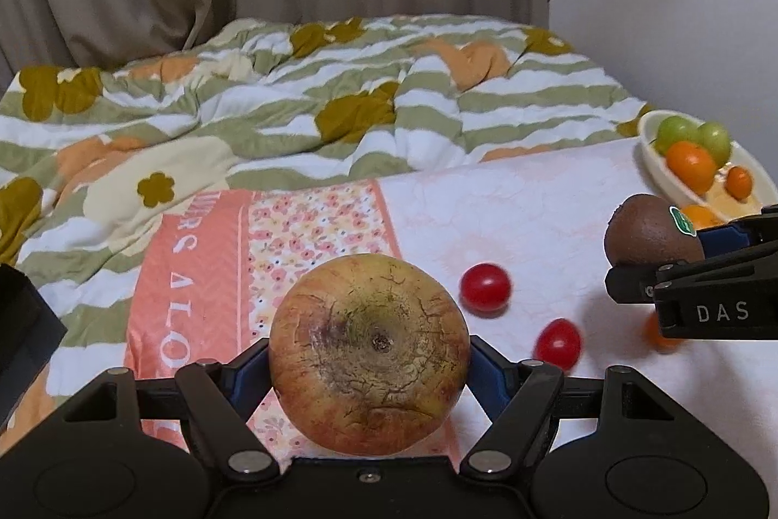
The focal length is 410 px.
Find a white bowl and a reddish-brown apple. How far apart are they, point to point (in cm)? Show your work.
White bowl: at (668, 183), depth ≈ 30.0 cm
Reddish-brown apple: at (369, 350), depth ≈ 11.9 cm
Difference across the image ≈ 29.1 cm
Depth difference = 30.0 − 11.9 = 18.1 cm
Straight-line distance = √(difference across the image² + depth difference²) = √(29.1² + 18.1²) = 34.3 cm
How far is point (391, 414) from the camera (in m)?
0.114
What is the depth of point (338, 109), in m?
0.737
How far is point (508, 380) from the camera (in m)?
0.106
